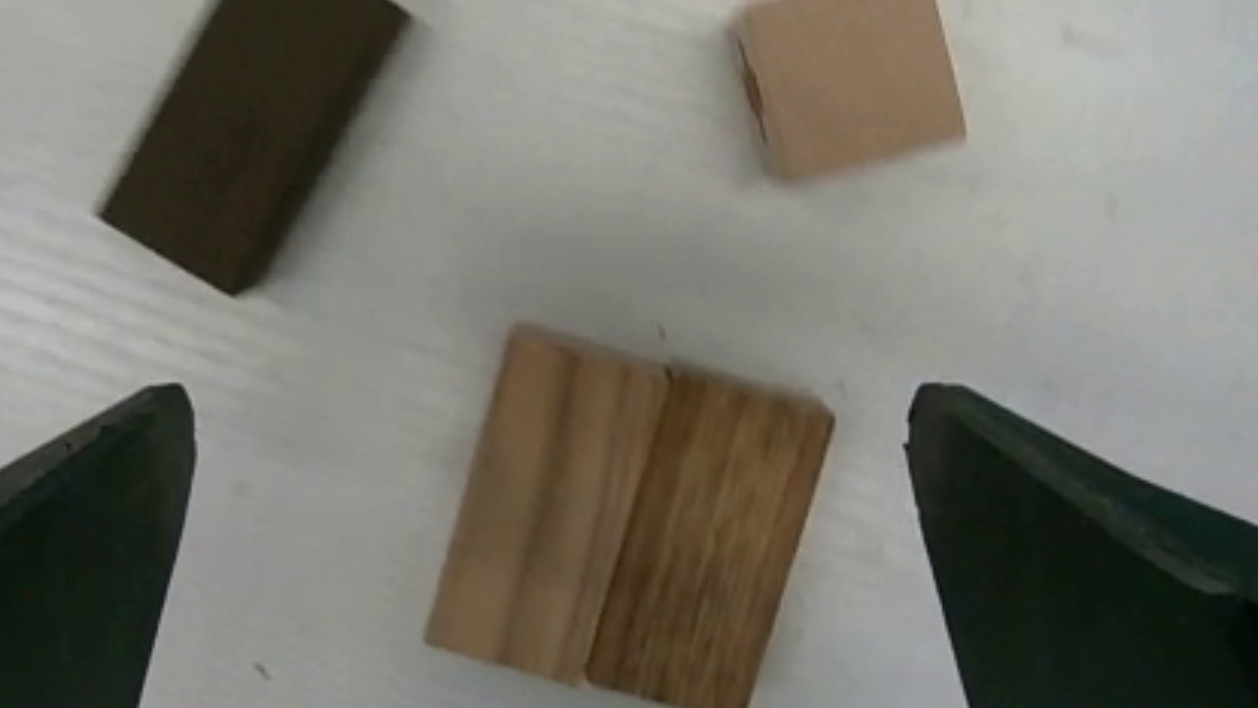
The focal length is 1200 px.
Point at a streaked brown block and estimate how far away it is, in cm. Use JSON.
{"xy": [575, 408], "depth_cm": 20.7}
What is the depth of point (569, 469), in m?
0.208
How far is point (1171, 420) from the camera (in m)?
0.219
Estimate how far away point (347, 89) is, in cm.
20.6
